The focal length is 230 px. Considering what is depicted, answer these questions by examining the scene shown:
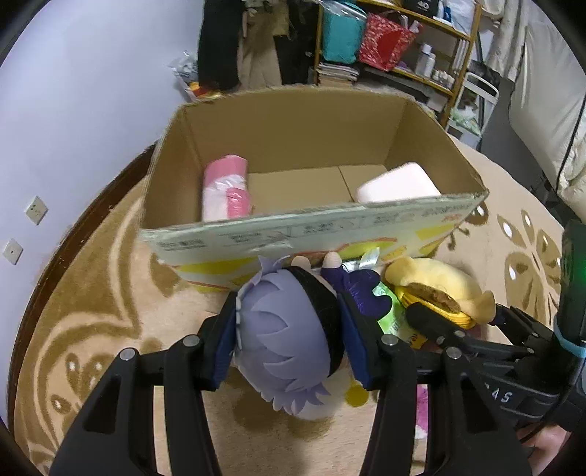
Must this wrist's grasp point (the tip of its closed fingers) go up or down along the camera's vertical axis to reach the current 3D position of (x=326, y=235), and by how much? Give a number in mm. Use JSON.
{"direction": "up", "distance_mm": 37}

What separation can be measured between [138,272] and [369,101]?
30.6 cm

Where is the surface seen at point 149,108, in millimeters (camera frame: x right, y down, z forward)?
(-654, -608, 771)

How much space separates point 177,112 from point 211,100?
3.3 cm

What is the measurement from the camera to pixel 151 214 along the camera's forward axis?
113 mm

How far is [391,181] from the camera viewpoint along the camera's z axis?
7.43 inches

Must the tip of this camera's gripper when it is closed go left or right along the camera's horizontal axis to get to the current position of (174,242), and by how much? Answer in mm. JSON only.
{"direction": "left", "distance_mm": 59}

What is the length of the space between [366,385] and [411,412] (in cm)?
2.1

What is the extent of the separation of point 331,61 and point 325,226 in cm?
106.5

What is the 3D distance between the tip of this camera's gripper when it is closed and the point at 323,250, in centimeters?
3.9

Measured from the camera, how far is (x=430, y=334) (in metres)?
0.113

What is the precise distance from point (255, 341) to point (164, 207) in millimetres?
105

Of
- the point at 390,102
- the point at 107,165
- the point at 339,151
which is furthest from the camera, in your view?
the point at 107,165

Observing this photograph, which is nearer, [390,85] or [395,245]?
[395,245]

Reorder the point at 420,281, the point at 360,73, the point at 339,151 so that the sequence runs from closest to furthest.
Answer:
the point at 420,281 → the point at 339,151 → the point at 360,73

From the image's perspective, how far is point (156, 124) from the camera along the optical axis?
86.8 cm

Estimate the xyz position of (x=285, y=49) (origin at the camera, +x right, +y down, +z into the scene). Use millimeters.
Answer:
(-23, -894, 789)

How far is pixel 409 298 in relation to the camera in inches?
6.00

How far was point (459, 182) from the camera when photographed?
0.507 ft

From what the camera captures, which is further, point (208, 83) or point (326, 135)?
point (208, 83)

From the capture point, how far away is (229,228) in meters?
0.103

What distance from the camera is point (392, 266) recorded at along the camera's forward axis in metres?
0.180

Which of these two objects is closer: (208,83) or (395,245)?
(395,245)

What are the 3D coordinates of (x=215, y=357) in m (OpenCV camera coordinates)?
(-0.026, 0.041, 0.068)

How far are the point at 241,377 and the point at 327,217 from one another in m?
0.140

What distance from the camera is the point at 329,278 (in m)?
0.134

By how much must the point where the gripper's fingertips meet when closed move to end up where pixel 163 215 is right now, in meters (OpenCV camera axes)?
(-0.083, -0.050, 0.001)
